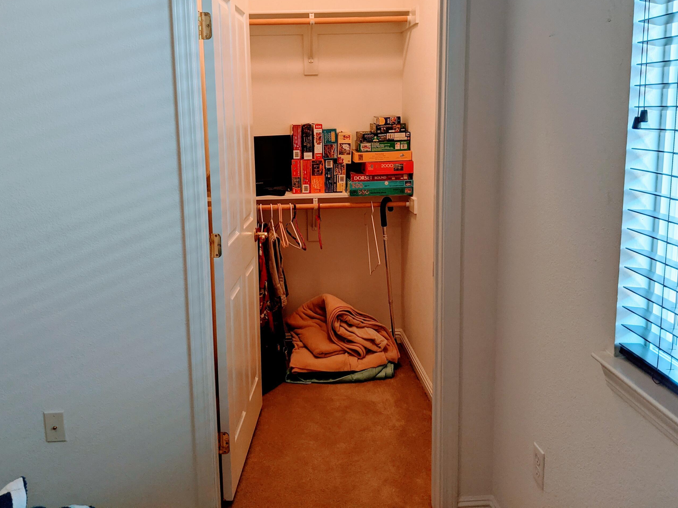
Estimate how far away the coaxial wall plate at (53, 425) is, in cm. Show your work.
Edges: (53, 412), (55, 441)
Real span ≈ 10.4 cm
Span in the image = √((55 − 53)² + (441 − 412)²) = 29 px
Focal length ≈ 620 px
Depth = focal length × real span ÷ span in the image = 620 × 10.4 ÷ 29 = 222.3 cm
